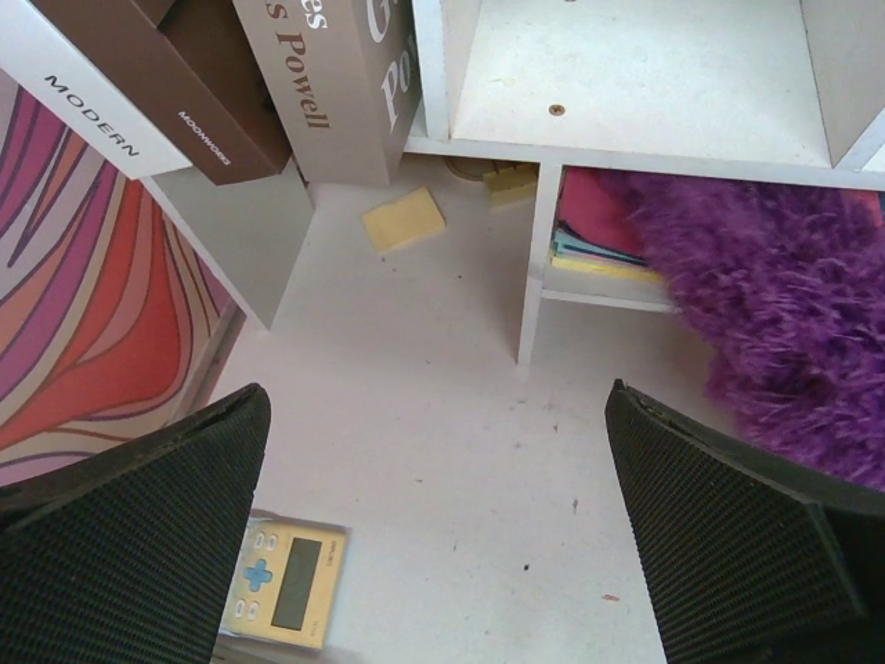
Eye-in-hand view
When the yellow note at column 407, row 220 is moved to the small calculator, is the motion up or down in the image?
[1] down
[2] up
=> 1
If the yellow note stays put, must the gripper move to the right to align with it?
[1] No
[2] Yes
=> 1
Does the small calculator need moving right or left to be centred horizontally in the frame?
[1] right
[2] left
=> 1
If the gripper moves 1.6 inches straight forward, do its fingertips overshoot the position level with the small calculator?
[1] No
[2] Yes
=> 2
